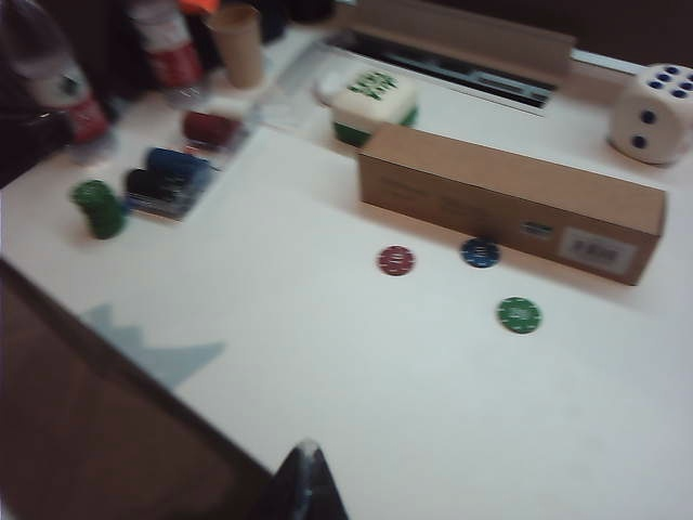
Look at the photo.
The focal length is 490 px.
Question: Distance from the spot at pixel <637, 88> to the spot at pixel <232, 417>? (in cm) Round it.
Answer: 54

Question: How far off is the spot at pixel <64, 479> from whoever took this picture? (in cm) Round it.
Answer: 108

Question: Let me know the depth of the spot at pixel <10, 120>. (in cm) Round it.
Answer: 21

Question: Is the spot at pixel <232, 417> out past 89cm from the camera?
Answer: No.

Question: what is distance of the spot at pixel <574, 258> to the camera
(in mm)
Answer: 477

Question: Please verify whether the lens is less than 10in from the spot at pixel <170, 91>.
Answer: No.

